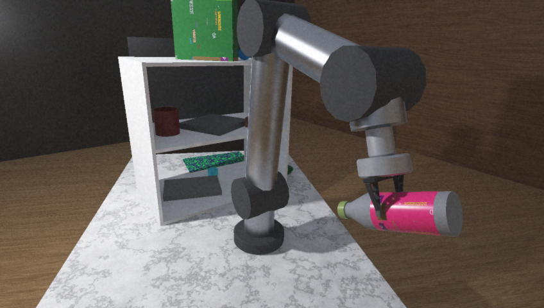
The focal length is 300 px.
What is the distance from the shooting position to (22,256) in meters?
1.648

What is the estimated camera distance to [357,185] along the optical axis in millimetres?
2631

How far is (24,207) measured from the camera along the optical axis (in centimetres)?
213.0

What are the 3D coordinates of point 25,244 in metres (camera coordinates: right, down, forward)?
(-1.453, 0.535, 1.746)

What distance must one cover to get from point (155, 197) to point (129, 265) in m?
0.209

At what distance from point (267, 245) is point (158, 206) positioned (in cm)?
34.6

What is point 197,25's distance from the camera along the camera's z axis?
0.884 m

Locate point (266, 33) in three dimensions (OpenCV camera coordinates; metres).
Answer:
(-0.010, -0.229, 0.564)

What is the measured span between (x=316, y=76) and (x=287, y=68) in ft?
0.486

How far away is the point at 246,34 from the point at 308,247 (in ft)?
1.870

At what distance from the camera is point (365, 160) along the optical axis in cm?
43.9

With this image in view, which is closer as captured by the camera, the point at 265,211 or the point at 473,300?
the point at 265,211

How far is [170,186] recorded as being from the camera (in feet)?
3.547

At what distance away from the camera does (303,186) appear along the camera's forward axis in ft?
3.881

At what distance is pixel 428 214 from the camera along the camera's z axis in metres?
0.388

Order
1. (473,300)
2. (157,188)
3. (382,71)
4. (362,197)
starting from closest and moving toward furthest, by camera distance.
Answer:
(382,71) < (362,197) < (157,188) < (473,300)

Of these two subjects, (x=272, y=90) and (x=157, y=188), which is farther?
(x=157, y=188)

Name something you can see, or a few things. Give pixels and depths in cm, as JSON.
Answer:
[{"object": "mug", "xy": [166, 121], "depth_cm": 92.5}, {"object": "box", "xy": [213, 124], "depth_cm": 101.6}, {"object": "bottle", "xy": [408, 212], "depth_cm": 40.7}]
